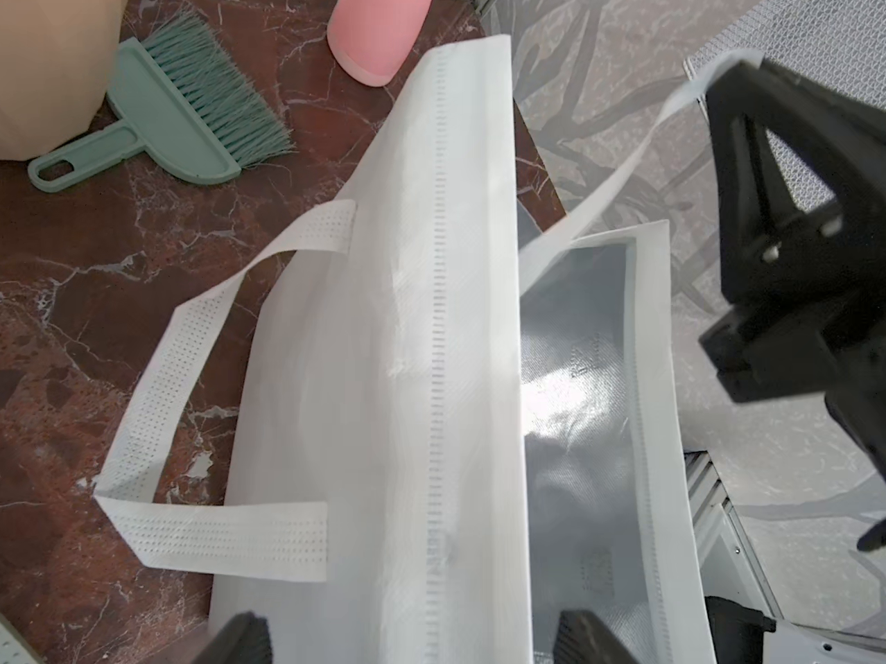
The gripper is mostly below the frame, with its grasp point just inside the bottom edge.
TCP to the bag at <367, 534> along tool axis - 0.044 metres
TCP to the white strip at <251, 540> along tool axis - 0.070 metres
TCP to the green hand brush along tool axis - 0.374 metres
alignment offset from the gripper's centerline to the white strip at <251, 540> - left: 0.062 metres; down: 0.046 metres
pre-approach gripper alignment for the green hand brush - left: 0.184 metres; up: 0.096 metres
